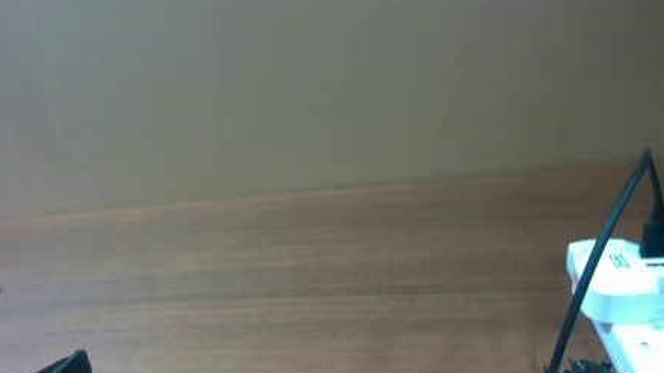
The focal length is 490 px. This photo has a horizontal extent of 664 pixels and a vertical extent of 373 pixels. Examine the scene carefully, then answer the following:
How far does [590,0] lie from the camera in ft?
1.704

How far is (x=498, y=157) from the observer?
23.67 inches

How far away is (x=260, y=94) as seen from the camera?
603 mm

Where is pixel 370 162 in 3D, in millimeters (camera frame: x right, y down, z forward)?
(49, -30, 623)

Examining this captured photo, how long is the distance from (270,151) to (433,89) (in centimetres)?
21.7

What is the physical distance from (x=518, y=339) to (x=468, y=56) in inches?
13.03

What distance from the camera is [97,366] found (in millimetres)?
389

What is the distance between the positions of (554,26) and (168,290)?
0.490 m

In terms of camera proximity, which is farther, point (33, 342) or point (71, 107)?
point (71, 107)

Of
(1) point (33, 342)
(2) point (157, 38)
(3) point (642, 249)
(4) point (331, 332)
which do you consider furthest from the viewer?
(2) point (157, 38)

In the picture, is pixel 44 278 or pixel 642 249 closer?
pixel 642 249

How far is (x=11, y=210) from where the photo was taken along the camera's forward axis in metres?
0.723

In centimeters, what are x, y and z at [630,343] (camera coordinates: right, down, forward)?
(18.2, 9.6, 29.4)

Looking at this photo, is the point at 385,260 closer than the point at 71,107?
Yes

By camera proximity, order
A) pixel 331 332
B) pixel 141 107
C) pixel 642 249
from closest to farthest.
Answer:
pixel 642 249 → pixel 331 332 → pixel 141 107

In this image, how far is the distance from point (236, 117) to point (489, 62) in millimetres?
309

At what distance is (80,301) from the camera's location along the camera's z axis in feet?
1.587

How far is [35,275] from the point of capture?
545 mm

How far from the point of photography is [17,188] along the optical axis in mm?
705

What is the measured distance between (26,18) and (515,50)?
58.1cm

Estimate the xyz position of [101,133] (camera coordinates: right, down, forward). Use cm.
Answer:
(-30.7, -7.0, 65.1)

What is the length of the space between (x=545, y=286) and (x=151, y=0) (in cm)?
51.4

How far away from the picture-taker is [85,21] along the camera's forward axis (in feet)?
1.936
